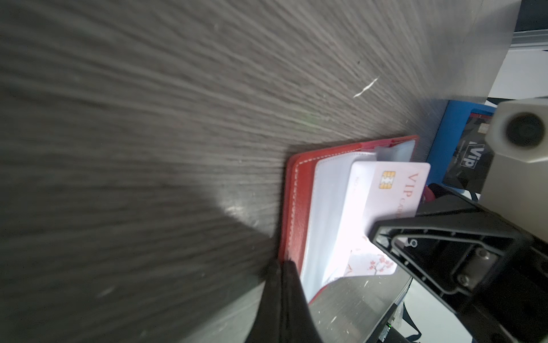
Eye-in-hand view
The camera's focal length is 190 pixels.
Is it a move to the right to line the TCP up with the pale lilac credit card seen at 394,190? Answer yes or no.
yes
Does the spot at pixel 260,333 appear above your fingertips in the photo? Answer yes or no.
No.
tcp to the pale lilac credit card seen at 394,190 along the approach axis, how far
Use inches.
The pale lilac credit card seen at 394,190 is 1.5 inches ahead.
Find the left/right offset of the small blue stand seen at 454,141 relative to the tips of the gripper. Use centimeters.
For the small blue stand seen at 454,141: 22.3 centimeters to the right.
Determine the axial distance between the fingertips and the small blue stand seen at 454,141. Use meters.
0.163 meters or so.
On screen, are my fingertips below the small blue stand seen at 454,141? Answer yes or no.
Yes.
